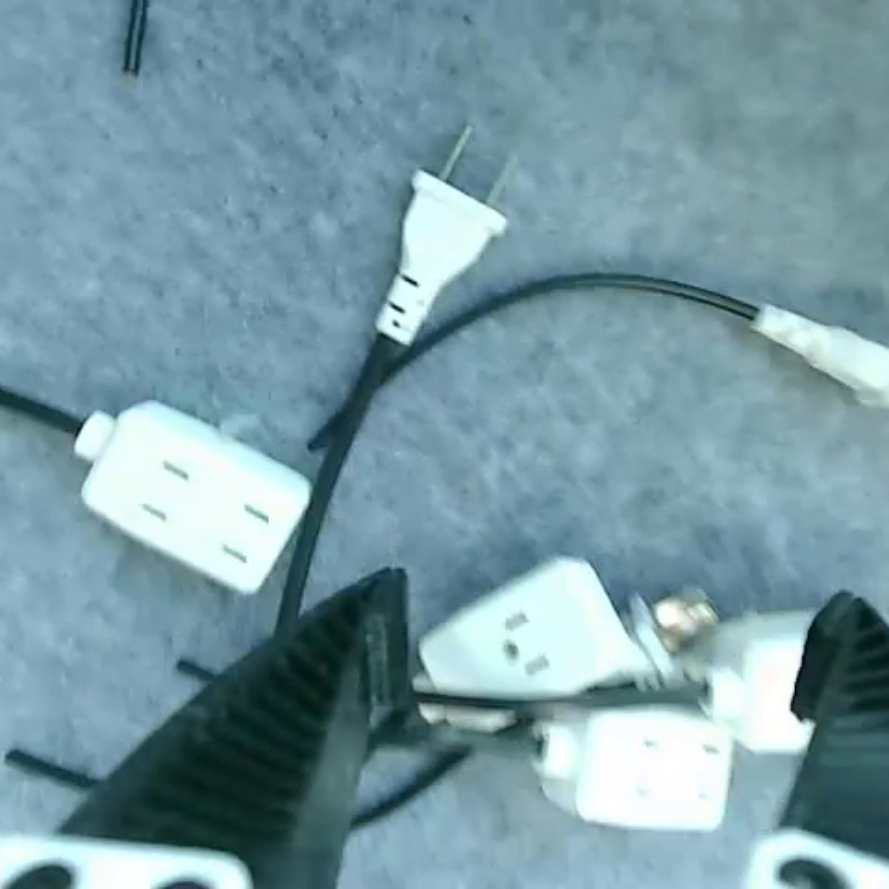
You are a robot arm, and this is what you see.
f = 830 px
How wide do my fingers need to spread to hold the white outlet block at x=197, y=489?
roughly 33mm
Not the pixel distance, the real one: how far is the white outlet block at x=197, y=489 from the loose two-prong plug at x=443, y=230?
It's about 87mm.
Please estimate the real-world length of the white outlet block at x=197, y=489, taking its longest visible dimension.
Best guess, 56mm.
